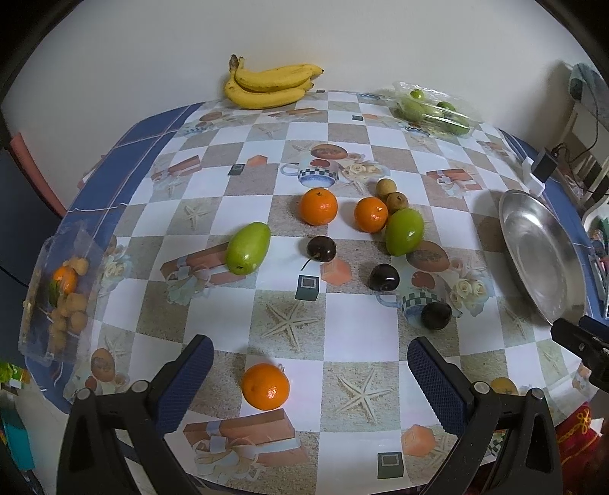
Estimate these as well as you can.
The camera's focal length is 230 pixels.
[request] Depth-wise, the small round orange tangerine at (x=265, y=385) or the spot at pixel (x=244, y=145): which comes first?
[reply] The small round orange tangerine at (x=265, y=385).
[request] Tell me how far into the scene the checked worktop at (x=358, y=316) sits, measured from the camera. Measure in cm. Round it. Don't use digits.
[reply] Twenty centimetres.
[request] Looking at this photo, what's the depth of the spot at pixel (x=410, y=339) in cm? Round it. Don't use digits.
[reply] Nineteen centimetres.
